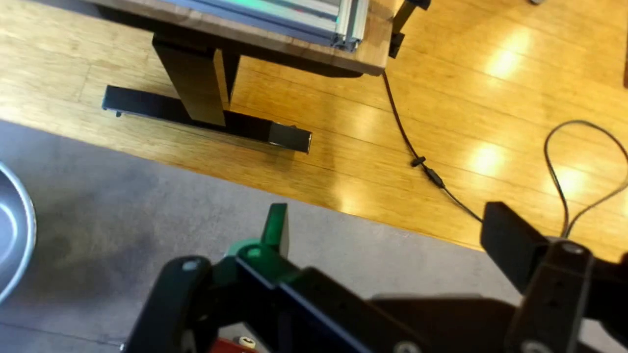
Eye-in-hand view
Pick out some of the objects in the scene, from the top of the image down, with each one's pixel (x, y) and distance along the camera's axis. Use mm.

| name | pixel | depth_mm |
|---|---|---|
| black cable | [431, 174] | 1276 |
| silver metal bowl | [17, 224] | 391 |
| black cable | [567, 226] | 1390 |

